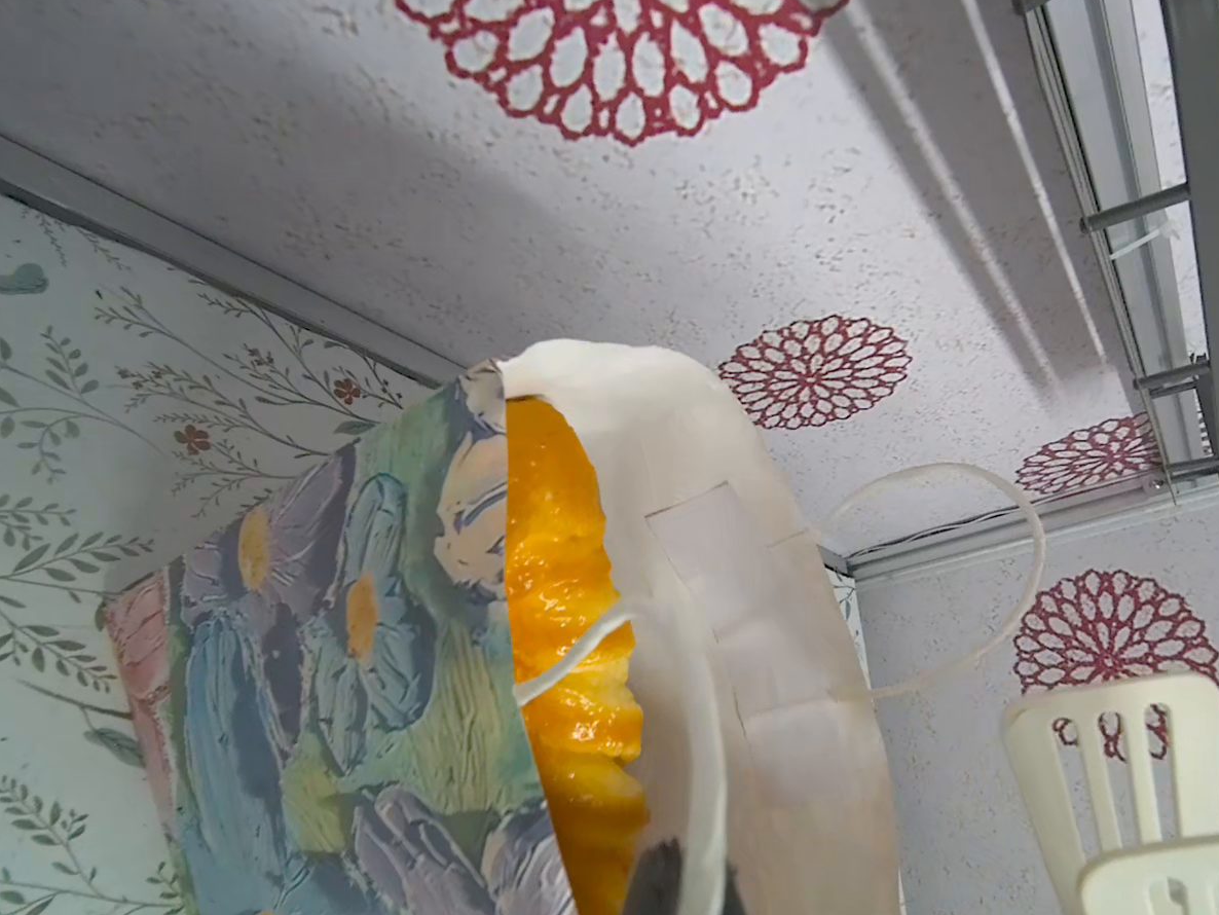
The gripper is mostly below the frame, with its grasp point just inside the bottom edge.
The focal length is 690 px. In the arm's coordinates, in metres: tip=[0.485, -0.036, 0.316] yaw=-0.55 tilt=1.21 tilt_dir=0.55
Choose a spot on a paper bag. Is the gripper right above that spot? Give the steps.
Paper bag: at (349, 734)
Where the gripper would land: (70, 898)
Gap right in the picture ≈ 0.001 m
Gap up in the picture ≈ 0.032 m
Picture right, in the arm's axes = (cos(yaw), sin(yaw)) = (cos(-0.55), sin(-0.55)) = (0.853, -0.523)
Picture up, in the arm's axes = (-sin(yaw), cos(yaw)) = (0.523, 0.853)
Move = gap right · picture right + gap up · picture up = 0.001 · (0.853, -0.523) + 0.032 · (0.523, 0.853) = (0.018, 0.027) m
New position = tip + move = (0.485, -0.036) + (0.018, 0.027) = (0.503, -0.009) m
Distance to move = √(0.018² + 0.027²) = 0.032 m
Lined up (within 0.02 m)? 0.032 ≥ 0.02, so no
